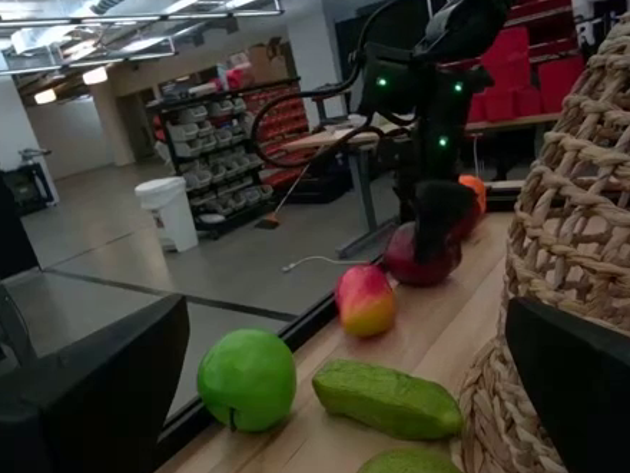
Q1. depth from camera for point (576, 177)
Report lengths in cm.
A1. 21.6 cm

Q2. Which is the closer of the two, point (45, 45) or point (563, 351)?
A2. point (563, 351)

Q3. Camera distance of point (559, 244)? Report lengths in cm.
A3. 21.3 cm

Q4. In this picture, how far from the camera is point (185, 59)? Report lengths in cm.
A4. 556.2 cm

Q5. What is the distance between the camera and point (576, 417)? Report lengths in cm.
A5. 8.4 cm

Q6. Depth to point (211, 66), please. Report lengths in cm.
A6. 552.6 cm

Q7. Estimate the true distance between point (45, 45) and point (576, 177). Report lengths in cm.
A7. 624.1 cm

